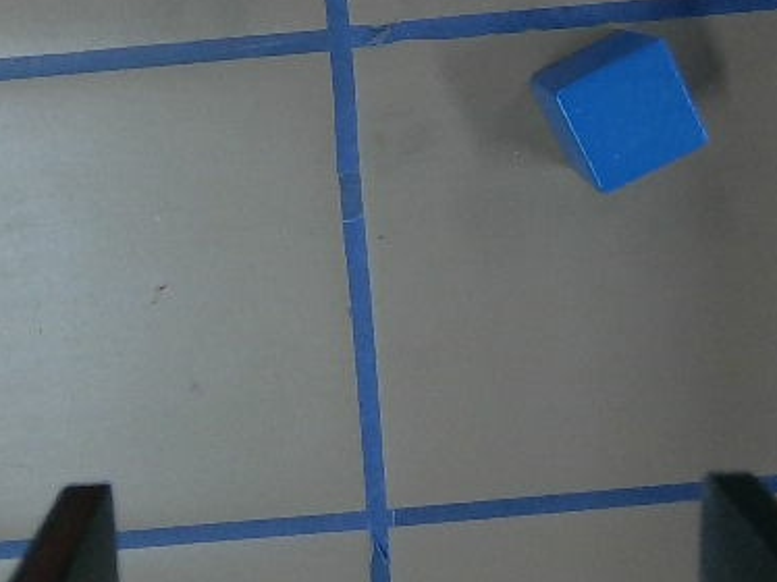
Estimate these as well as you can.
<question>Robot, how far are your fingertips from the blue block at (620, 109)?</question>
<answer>roughly 0.262 metres</answer>
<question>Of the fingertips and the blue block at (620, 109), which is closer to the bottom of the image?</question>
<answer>the fingertips</answer>
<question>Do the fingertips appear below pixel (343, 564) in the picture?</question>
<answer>no</answer>
